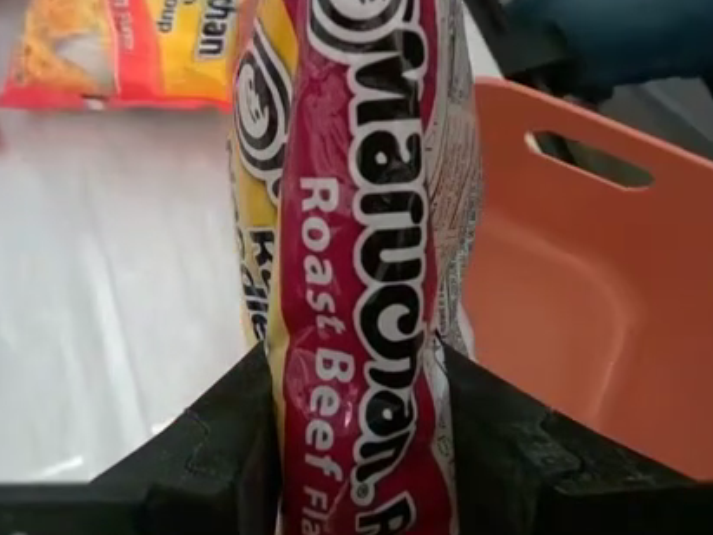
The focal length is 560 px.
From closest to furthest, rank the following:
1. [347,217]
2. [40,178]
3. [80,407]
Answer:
[347,217]
[80,407]
[40,178]

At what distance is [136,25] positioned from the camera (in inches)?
10.00

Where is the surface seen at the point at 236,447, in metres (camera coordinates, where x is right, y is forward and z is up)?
(-0.014, 0.063, -0.020)

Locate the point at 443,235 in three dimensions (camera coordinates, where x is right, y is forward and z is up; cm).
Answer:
(1.3, 8.9, 0.5)

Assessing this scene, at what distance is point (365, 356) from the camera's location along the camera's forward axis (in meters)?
0.067

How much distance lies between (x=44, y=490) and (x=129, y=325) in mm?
231

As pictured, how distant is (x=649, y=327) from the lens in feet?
0.804

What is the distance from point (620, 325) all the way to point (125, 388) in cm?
22.2

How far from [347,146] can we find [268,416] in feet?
0.123

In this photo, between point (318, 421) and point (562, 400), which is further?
point (562, 400)

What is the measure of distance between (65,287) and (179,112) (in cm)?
10.3

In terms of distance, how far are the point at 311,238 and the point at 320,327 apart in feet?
0.035

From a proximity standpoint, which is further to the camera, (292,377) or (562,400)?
(562,400)

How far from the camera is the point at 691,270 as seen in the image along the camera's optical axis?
0.732 ft

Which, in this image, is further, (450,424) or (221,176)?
(221,176)

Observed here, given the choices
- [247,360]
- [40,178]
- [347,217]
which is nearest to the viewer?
[347,217]

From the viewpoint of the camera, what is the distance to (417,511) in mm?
73

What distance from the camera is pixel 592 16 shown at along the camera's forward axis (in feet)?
1.064

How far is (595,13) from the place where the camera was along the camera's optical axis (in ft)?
1.065

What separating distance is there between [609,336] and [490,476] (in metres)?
0.213

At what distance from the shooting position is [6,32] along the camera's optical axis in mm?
279

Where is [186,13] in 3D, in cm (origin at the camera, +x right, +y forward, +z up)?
(-8.0, 25.7, 12.0)

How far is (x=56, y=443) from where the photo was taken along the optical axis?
232 millimetres
